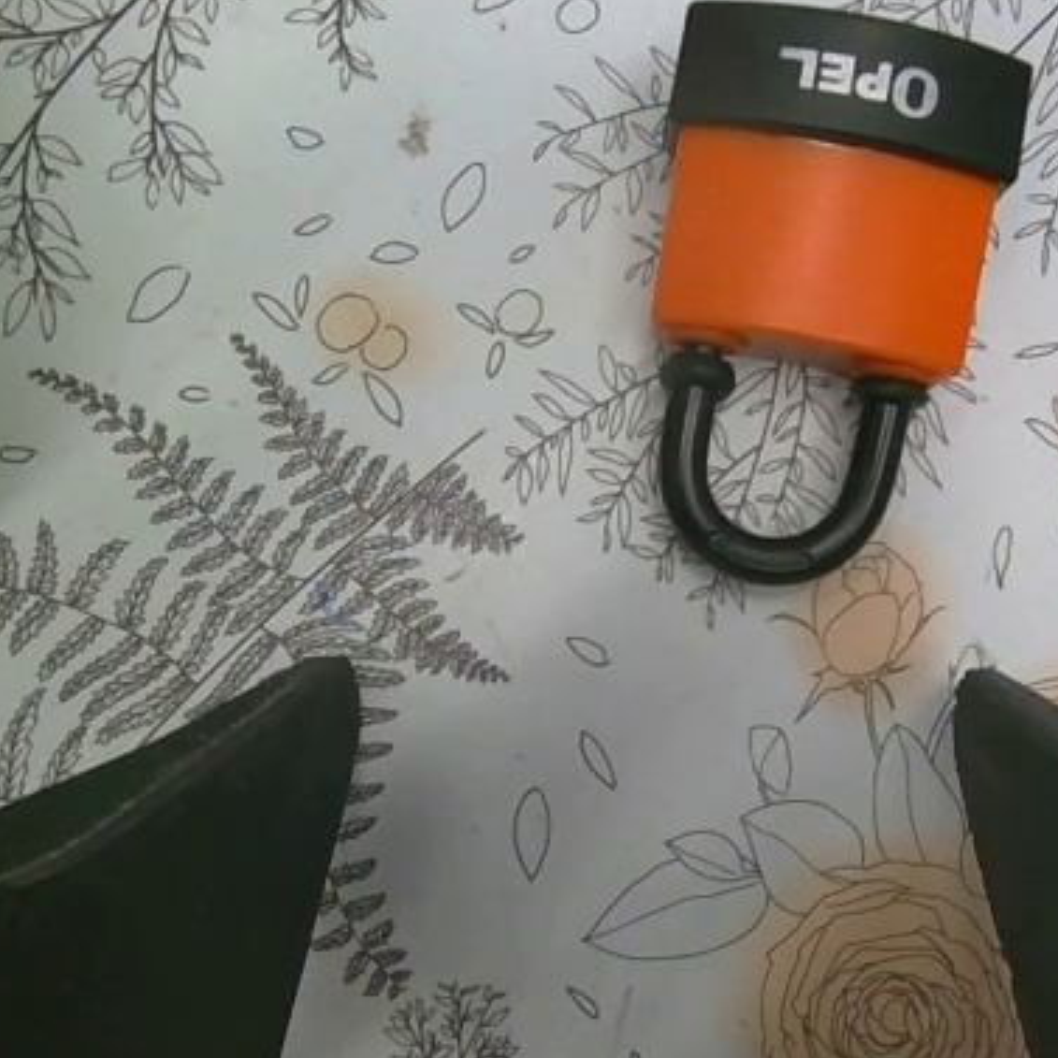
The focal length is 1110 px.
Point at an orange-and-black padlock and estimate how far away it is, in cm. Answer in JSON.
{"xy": [848, 141], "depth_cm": 13.6}
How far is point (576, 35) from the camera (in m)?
0.159
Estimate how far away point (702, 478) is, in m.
0.150
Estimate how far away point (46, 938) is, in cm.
7.6
